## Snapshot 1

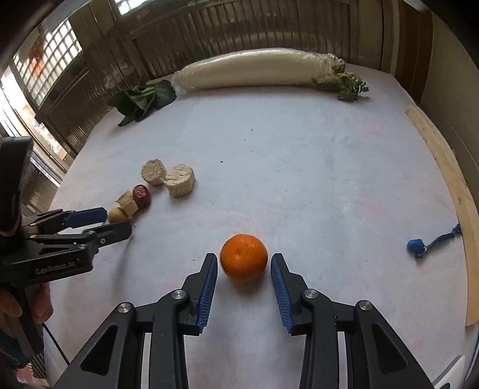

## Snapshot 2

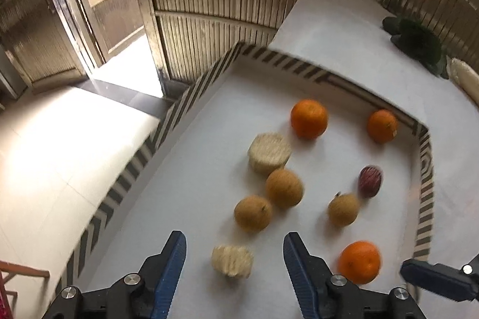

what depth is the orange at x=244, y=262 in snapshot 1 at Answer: 10.9 cm
